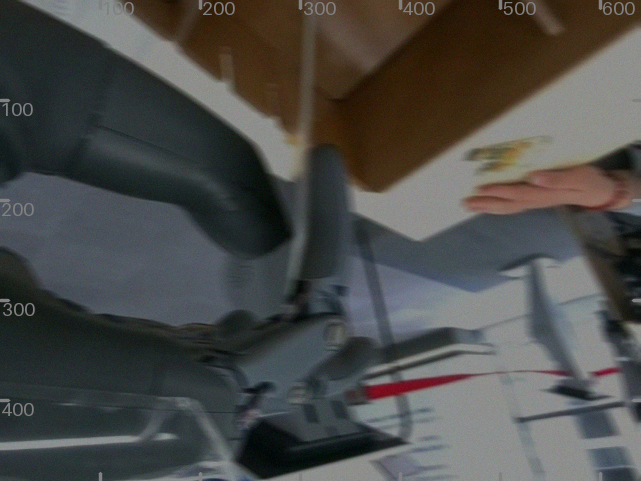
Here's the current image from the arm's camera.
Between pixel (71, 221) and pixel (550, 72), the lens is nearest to pixel (550, 72).
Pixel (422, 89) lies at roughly 0.217 metres from the camera.
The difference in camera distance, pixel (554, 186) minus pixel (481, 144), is 0.092 metres.
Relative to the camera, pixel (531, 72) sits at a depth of 0.184 metres.
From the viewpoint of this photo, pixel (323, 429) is 1.057 metres away.
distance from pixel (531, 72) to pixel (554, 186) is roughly 0.405 metres
